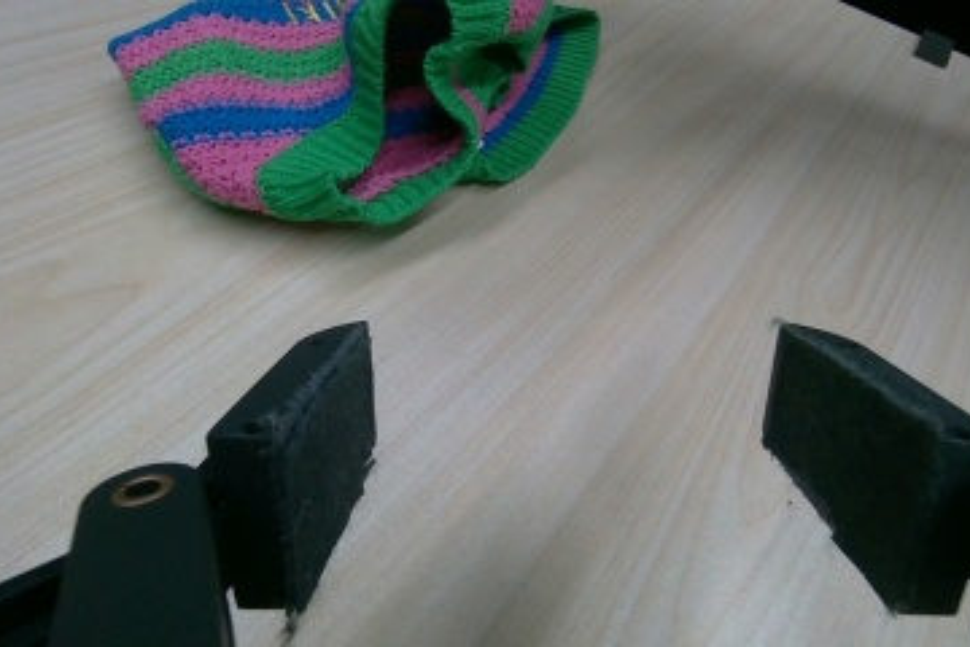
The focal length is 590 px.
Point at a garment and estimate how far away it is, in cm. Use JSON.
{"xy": [354, 109], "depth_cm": 19.5}
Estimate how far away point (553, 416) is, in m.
0.161
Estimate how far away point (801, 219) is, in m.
0.236
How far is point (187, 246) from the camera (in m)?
0.174
